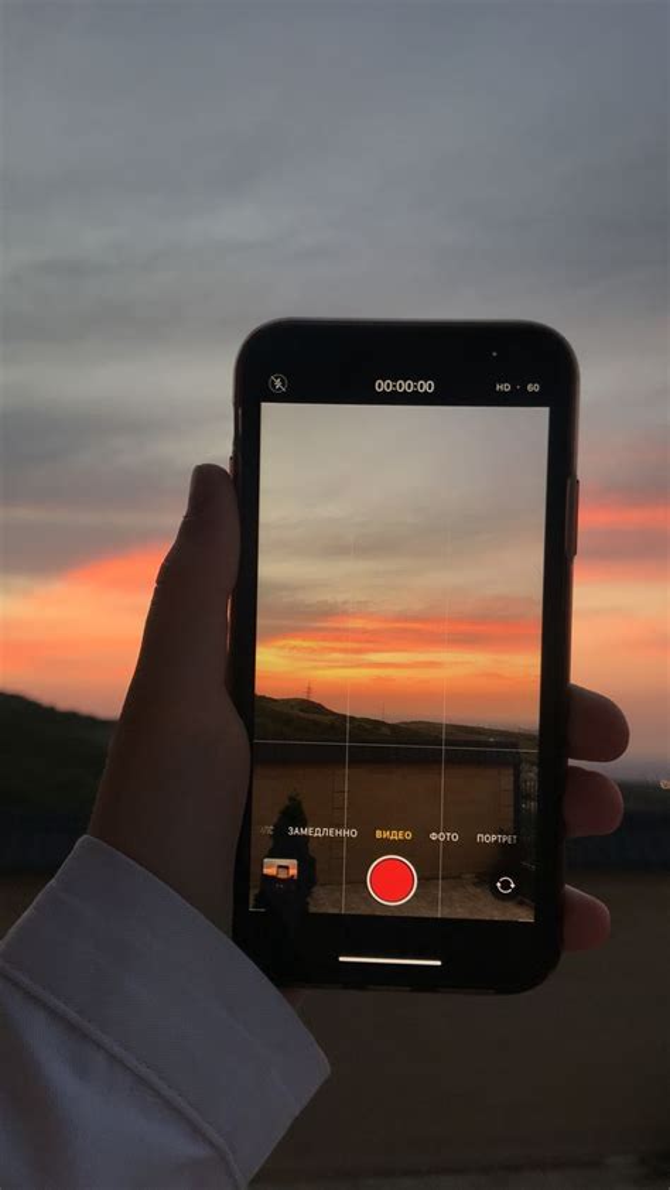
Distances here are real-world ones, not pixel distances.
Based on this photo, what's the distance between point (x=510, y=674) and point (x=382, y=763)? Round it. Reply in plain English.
approx 4 cm
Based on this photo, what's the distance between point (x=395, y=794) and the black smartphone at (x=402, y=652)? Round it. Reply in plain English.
approx 3 cm
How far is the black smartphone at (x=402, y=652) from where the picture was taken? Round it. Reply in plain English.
Approximately 35 cm.
